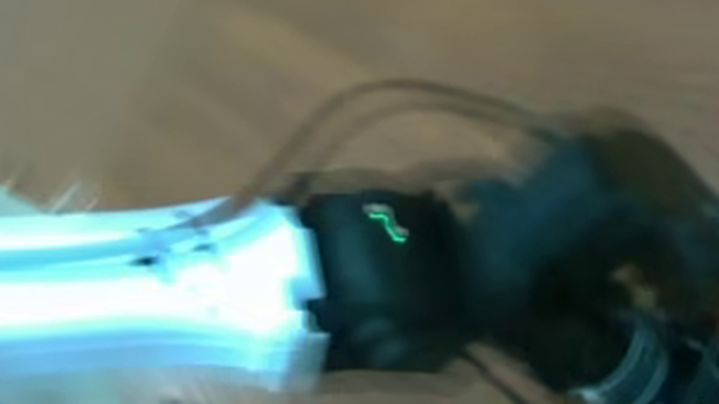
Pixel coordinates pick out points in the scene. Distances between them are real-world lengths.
From pixel [145, 258] to pixel [201, 276] it is 1 inch.
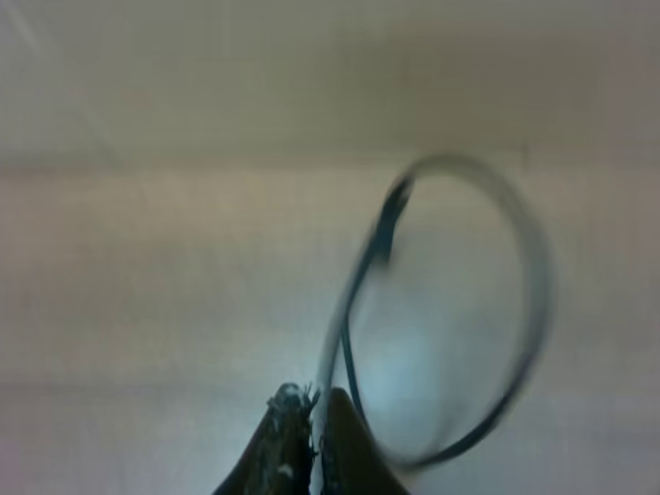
From pixel [283, 205] to pixel [255, 266] it is 2 inches.
